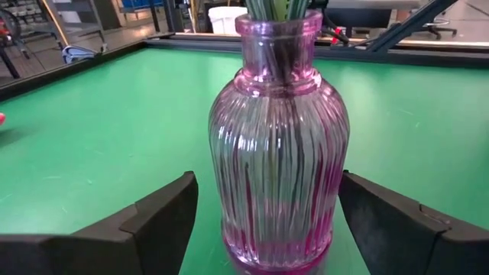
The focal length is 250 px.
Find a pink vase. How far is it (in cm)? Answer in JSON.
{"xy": [279, 126], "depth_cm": 8.0}
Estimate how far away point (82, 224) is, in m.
0.173
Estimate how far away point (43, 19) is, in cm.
387.1
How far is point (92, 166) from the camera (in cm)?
22.6
